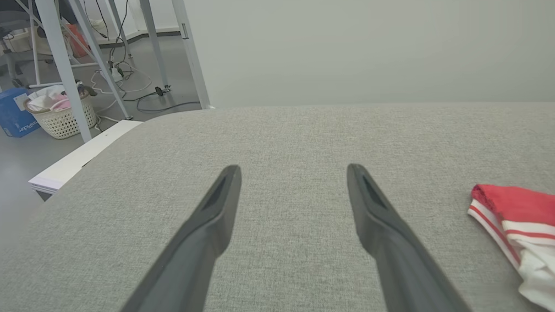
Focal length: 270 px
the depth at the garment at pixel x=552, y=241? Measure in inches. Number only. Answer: 6.8
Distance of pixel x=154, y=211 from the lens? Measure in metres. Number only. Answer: 0.270
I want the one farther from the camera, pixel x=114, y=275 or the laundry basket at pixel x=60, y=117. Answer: laundry basket at pixel x=60, y=117
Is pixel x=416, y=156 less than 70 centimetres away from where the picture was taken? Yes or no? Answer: yes
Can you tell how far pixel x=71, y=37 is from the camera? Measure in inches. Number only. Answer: 89.9
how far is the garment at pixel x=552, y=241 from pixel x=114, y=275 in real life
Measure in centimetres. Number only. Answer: 32.7
